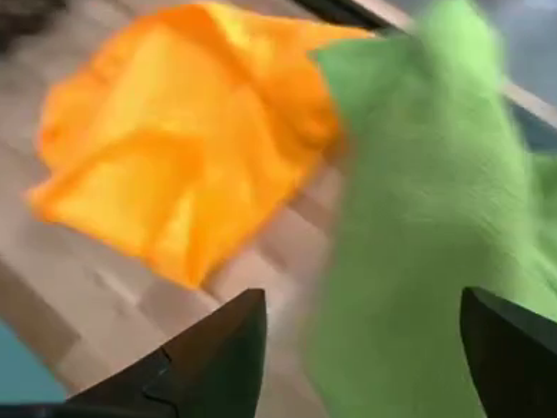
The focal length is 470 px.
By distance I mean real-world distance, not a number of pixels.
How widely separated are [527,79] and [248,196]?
208mm

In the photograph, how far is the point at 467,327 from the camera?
9.8cm

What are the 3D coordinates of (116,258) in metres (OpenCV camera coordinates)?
(-0.127, 0.040, 0.382)

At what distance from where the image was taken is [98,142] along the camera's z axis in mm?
395

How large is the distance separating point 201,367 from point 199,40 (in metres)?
0.382

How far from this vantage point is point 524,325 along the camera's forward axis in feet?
0.255

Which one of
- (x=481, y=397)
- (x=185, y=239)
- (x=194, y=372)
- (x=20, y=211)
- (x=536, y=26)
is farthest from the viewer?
(x=20, y=211)

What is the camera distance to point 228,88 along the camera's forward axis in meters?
0.390

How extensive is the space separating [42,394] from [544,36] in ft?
1.158

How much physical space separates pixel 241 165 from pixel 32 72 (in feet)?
0.745

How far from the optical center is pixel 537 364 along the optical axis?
6.9 centimetres

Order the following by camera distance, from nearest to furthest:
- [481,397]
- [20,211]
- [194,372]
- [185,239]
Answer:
[194,372] < [481,397] < [185,239] < [20,211]

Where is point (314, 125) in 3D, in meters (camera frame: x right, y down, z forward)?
(0.027, -0.062, 0.345)

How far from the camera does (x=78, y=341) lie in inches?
14.59

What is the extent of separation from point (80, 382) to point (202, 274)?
0.126m

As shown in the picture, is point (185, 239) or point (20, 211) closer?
point (185, 239)

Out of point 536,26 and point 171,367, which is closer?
point 171,367

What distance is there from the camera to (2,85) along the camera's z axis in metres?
0.450

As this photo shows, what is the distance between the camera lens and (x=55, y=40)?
45.0cm

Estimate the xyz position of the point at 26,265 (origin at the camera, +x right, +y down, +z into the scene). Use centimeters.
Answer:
(-20.4, 4.7, 39.7)

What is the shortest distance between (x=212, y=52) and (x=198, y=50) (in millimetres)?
15

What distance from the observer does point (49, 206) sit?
378mm
